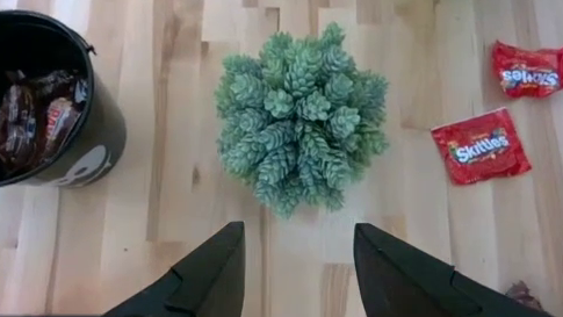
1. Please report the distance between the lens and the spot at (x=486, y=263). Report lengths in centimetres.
37.5
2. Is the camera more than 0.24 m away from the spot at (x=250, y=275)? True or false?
true
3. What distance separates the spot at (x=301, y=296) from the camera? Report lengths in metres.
0.363
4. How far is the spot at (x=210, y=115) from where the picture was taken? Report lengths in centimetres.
40.4
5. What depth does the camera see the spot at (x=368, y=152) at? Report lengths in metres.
0.292
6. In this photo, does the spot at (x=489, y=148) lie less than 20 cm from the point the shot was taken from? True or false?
false
